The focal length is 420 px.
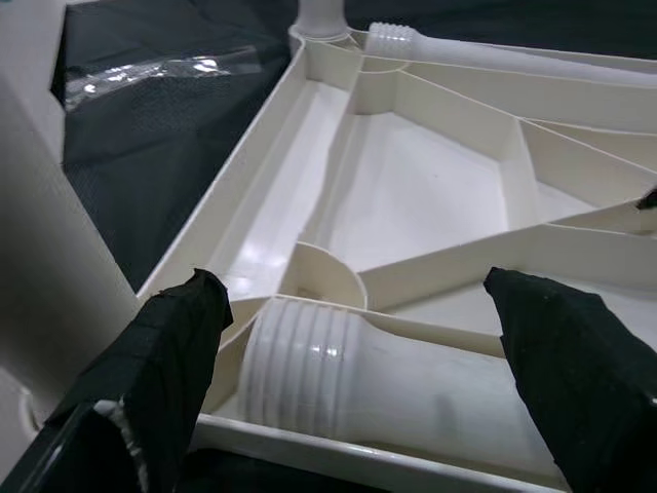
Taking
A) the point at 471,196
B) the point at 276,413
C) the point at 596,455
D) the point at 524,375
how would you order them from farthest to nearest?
1. the point at 471,196
2. the point at 276,413
3. the point at 524,375
4. the point at 596,455

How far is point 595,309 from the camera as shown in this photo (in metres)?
0.07

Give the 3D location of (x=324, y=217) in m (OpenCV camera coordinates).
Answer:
(-0.007, -0.018, 0.250)

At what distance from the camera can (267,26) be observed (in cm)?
41.2

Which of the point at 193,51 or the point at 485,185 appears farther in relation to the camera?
the point at 193,51

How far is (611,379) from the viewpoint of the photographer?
0.209ft

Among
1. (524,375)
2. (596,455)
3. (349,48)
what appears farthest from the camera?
(349,48)

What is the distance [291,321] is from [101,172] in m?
0.20

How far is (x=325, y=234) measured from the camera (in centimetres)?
24.2

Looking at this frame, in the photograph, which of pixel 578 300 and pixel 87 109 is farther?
pixel 87 109

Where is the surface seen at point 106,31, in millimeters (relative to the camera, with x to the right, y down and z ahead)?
(-229, -215, 404)

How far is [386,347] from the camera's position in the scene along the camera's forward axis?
0.477 ft

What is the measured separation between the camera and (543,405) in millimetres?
80

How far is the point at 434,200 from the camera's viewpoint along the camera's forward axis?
26.6cm

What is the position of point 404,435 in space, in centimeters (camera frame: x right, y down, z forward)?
(2.2, 6.2, 13.6)

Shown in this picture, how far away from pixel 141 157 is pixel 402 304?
0.20m

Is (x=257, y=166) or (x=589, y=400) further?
(x=257, y=166)

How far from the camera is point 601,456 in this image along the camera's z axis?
0.07 m

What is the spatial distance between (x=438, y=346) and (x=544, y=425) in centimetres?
7.2

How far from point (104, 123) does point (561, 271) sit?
1.034 ft

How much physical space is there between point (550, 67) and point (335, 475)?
0.36 meters

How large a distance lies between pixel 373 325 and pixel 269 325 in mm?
39

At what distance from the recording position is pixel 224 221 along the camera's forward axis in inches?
9.43
